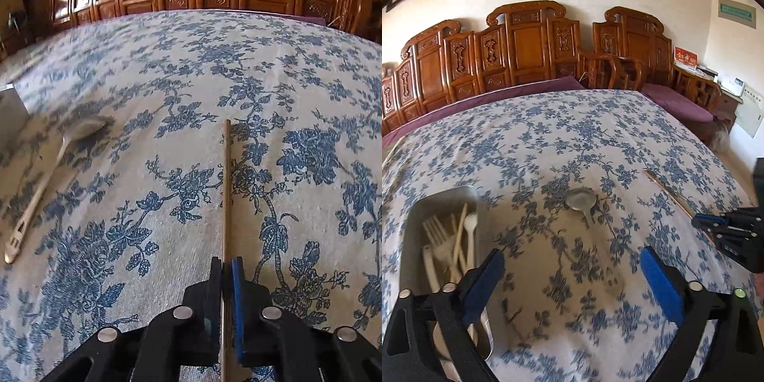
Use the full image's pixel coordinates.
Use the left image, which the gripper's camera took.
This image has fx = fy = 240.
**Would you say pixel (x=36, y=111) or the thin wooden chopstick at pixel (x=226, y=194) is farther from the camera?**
pixel (x=36, y=111)

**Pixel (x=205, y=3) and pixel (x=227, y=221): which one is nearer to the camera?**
pixel (x=227, y=221)

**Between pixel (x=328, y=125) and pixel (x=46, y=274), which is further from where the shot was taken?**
pixel (x=328, y=125)

